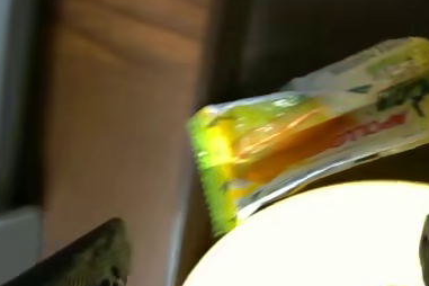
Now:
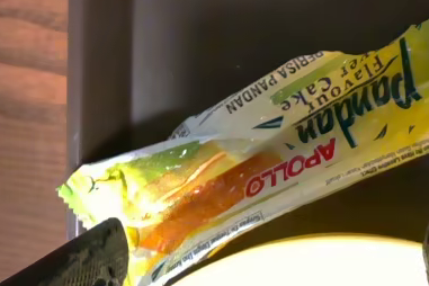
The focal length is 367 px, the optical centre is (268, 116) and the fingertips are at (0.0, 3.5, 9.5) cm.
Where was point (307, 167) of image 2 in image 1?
[382, 129]
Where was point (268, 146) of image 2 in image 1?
[354, 109]
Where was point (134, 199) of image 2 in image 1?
[241, 138]
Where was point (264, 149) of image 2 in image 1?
[350, 110]
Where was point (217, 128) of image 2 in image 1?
[320, 87]
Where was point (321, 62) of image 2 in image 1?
[410, 45]
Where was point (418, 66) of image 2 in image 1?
out of view
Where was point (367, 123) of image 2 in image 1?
out of view
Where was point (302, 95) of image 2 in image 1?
[390, 69]
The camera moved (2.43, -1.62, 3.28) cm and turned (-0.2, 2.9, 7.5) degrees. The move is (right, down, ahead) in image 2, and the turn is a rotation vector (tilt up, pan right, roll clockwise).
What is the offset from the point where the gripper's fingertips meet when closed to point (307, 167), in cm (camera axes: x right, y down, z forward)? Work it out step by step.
In image 1: (382, 129)
Lens distortion: small
Without the rotation = (382, 129) rotated by (0.2, -2.9, -7.5) degrees = (363, 114)
Parallax in x = 363 - 307 = 56 px
Pixels from centre = 363 - 268 = 95 px
Depth = (focal length × move right - pixels from centre × move ahead) / parallax = (367 × 2.43 - 95 × 3.28) / 56 = (891.81 - 311.6) / 56 = 580.21 / 56 = 10.4 cm
Right of the camera = (x - centre x) × depth / focal length = (307 - 268) × 10.4 / 367 = 1.1 cm
Down from the camera = (y - centre y) × depth / focal length = (167 - 116) × 10.4 / 367 = 1.4 cm
Offset = (right, down, depth) - fingertips = (1.1, 1.4, 10.4) - (0.0, 3.5, 9.5) = (1.1, -2.1, 0.9) cm
Between the fingers? no
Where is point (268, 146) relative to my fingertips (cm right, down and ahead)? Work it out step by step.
In image 1: (354, 109)
Lens distortion: small
Without the rotation = (354, 109) rotated by (0.2, -2.9, -7.5) degrees = (333, 98)
Parallax in x = 333 - 268 = 65 px
Pixels from centre = 333 - 268 = 65 px
Depth = (focal length × move right - pixels from centre × move ahead) / parallax = (367 × 2.43 - 65 × 3.28) / 65 = (891.81 - 213.2) / 65 = 678.61 / 65 = 10.4 cm
Right of the camera = (x - centre x) × depth / focal length = (268 - 268) × 10.4 / 367 = 0.0 cm
Down from the camera = (y - centre y) × depth / focal length = (146 - 116) × 10.4 / 367 = 0.9 cm
Offset = (right, down, depth) - fingertips = (0.0, 0.9, 10.4) - (0.0, 3.5, 9.5) = (0.0, -2.6, 0.9) cm
Between the fingers? no
